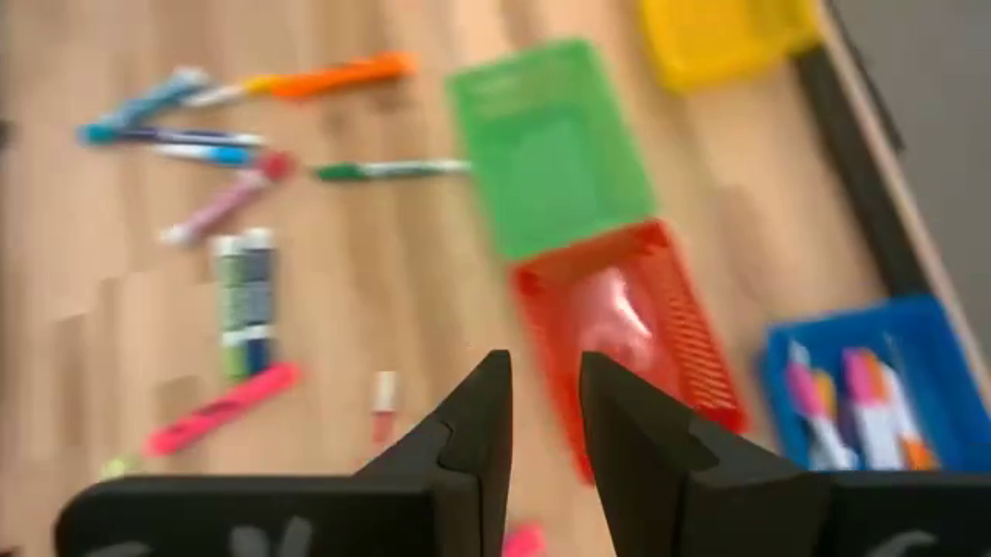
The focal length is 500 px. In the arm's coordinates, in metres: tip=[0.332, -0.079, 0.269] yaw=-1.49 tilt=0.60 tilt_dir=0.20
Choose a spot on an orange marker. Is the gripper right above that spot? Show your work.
Orange marker: at (387, 67)
Spot straight below the gripper: (541, 391)
Error right in the picture ≈ -0.128 m
Error up in the picture ≈ 0.278 m
Picture right, in the arm's axes = (cos(yaw), sin(yaw)) = (cos(-1.49), sin(-1.49)) = (0.081, -0.997)
Picture up, in the arm's axes = (-sin(yaw), cos(yaw)) = (0.997, 0.081)
Move = error right × picture right + error up × picture up = -0.128 × (0.081, -0.997) + 0.278 × (0.997, 0.081) = (0.267, 0.150) m
Goal = tip + move = (0.332, -0.079) + (0.267, 0.150) = (0.599, 0.071) m
Length of the move = √(0.267² + 0.150²) = 0.306 m
Lined up (within 0.02 m)? 0.306 ≥ 0.02, so no
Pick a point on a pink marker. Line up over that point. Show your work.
Pink marker: at (273, 167)
Spot straight below the gripper: (541, 391)
Error right in the picture ≈ -0.226 m
Error up in the picture ≈ 0.188 m
Picture right, in the arm's axes = (cos(yaw), sin(yaw)) = (cos(-1.49), sin(-1.49)) = (0.081, -0.997)
Picture up, in the arm's axes = (-sin(yaw), cos(yaw)) = (0.997, 0.081)
Move = error right × picture right + error up × picture up = -0.226 × (0.081, -0.997) + 0.188 × (0.997, 0.081) = (0.169, 0.241) m
Goal = tip + move = (0.332, -0.079) + (0.169, 0.241) = (0.501, 0.162) m
Length of the move = √(0.169² + 0.241²) = 0.294 m
Lined up to begin with (within 0.02 m)? 0.294 ≥ 0.02, so no
